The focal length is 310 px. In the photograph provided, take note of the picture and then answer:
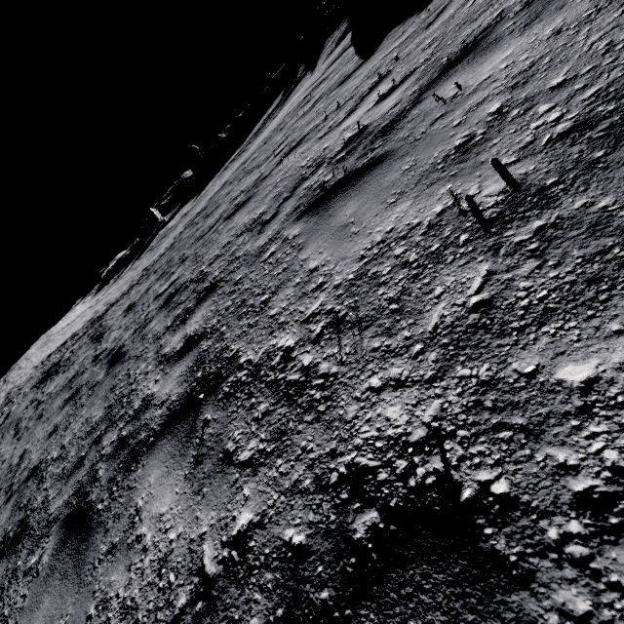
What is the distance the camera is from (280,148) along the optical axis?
26.1 feet

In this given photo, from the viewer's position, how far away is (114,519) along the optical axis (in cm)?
248

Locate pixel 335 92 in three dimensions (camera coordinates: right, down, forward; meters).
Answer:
(0.55, -5.09, 7.22)

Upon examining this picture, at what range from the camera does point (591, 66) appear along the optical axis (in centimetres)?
165

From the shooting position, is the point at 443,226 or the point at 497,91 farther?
the point at 497,91

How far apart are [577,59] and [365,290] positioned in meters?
1.76

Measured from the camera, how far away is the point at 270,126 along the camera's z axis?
19141 millimetres

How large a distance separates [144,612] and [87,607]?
0.80 metres

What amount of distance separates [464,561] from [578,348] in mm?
712

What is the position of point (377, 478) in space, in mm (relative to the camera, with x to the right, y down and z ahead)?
(248, 625, 1174)

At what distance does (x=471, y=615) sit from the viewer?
795 mm

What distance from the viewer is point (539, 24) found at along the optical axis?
7.63ft

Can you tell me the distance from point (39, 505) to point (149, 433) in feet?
9.81

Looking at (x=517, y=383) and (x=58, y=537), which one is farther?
(x=58, y=537)

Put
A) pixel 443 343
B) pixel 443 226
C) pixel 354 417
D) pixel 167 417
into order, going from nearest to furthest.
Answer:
pixel 443 343, pixel 354 417, pixel 443 226, pixel 167 417

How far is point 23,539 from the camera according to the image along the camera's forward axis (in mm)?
3955

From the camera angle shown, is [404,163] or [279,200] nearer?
[404,163]

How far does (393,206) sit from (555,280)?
1323mm

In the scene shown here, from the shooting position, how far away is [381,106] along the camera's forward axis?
154 inches

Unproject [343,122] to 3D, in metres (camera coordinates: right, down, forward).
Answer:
(0.49, -2.95, 4.85)

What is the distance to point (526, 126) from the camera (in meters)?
1.74

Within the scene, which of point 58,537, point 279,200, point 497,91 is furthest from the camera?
point 279,200

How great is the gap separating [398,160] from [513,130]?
967 millimetres
